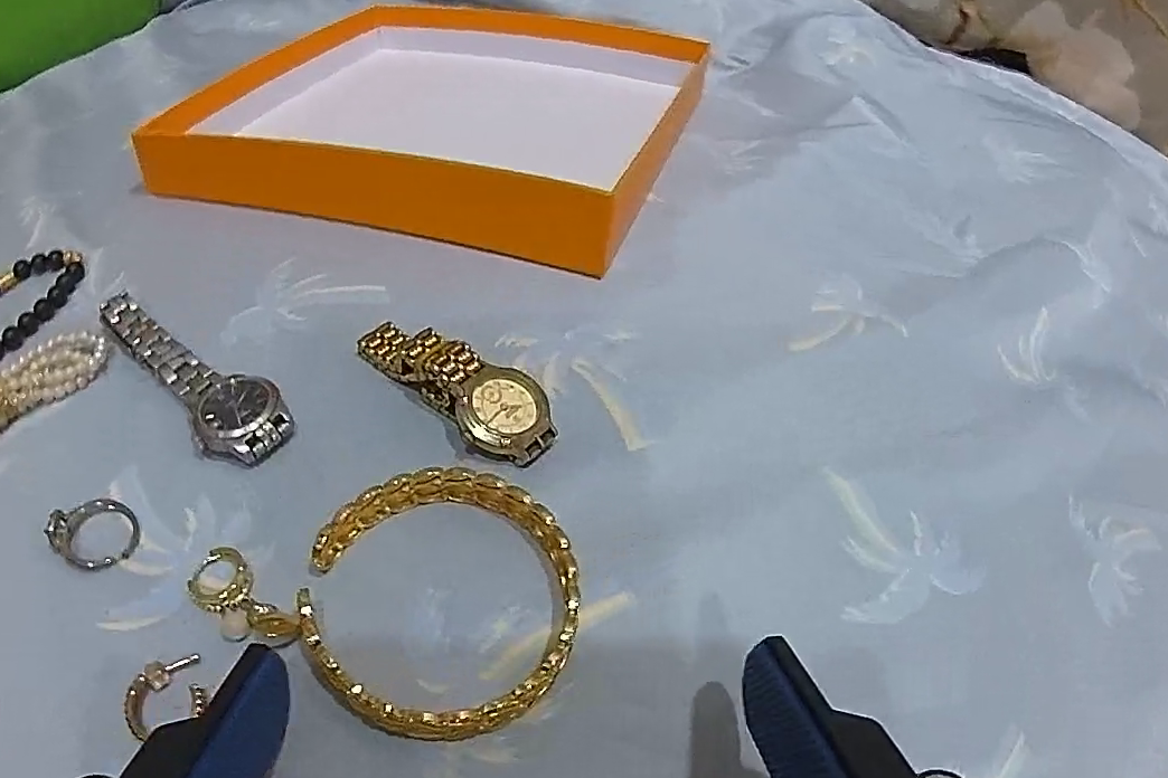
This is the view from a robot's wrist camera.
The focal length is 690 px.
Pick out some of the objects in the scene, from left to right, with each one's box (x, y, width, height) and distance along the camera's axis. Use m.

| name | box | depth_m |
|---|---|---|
| silver ring | [45, 499, 96, 72] | 0.142 |
| silver wristwatch | [101, 294, 193, 172] | 0.161 |
| gold hoop earring | [123, 654, 87, 88] | 0.123 |
| orange box | [133, 4, 576, 272] | 0.284 |
| gold bangle bracelet | [188, 467, 393, 274] | 0.139 |
| gold wristwatch | [358, 322, 198, 145] | 0.163 |

